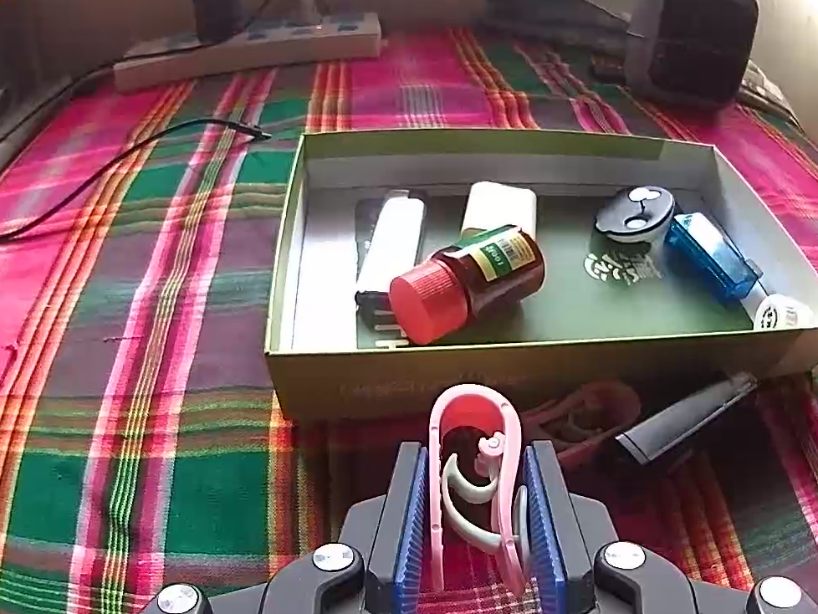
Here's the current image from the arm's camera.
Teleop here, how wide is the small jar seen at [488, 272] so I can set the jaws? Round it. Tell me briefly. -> About 3 centimeters.
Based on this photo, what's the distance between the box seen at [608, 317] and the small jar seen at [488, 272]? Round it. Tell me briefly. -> ~7 centimeters
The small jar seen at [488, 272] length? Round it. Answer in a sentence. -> It's about 6 centimeters long.
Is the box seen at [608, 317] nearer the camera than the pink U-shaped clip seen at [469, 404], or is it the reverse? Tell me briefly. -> The pink U-shaped clip, I think.
